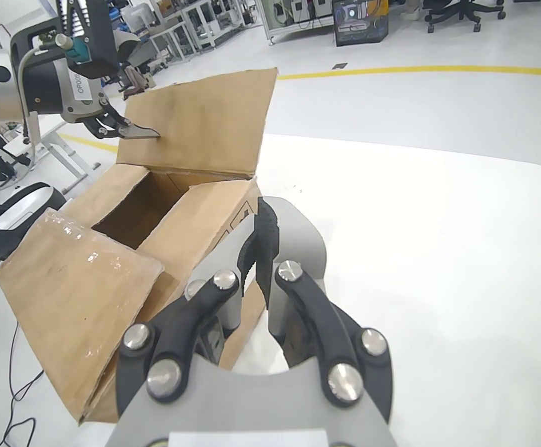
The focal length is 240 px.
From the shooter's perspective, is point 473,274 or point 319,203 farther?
point 319,203

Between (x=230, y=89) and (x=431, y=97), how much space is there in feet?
5.778

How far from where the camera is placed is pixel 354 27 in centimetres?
227.3

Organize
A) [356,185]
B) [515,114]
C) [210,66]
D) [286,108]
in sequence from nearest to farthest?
[356,185]
[515,114]
[286,108]
[210,66]

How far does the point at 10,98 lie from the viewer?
8.22 inches

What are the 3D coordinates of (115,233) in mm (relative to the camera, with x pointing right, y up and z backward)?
(-252, -18, -374)

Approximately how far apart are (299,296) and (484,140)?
5.227ft

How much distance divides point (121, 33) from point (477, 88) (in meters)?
1.974

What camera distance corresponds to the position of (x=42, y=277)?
0.243 metres

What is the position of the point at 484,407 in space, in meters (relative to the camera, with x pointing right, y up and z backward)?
(0.194, -0.167, -0.205)

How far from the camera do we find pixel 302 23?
2789 mm

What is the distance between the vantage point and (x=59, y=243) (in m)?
0.269

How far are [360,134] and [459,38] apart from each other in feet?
4.810

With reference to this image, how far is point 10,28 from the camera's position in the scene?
428.1 centimetres

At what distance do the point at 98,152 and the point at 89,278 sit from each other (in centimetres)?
322.2

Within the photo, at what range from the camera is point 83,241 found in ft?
0.836

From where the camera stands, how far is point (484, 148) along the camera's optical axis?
44.98 inches

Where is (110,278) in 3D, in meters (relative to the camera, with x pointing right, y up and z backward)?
(-0.145, -0.050, -0.209)

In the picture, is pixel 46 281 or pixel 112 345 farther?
pixel 46 281

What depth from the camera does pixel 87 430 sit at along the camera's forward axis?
1.760 ft

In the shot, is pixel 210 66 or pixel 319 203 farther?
pixel 210 66

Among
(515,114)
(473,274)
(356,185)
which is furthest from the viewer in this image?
(515,114)

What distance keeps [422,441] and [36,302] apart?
39.1cm
